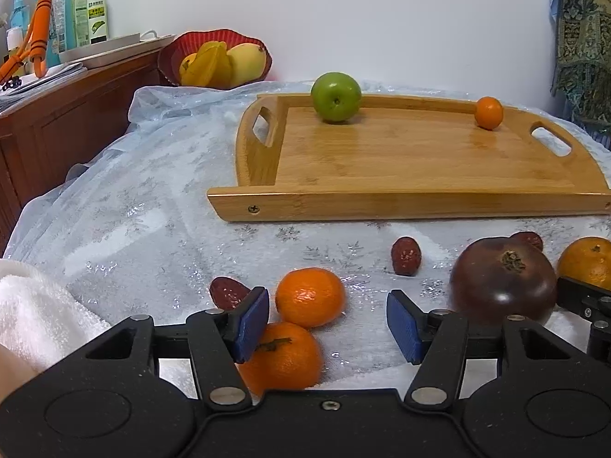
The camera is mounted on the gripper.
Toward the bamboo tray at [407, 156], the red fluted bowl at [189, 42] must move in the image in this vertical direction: down.
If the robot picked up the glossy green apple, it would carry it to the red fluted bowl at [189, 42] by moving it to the left in the frame.
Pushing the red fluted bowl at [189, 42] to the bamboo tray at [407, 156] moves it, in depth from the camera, closer
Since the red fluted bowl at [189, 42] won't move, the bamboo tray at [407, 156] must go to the left in the image to meet it.
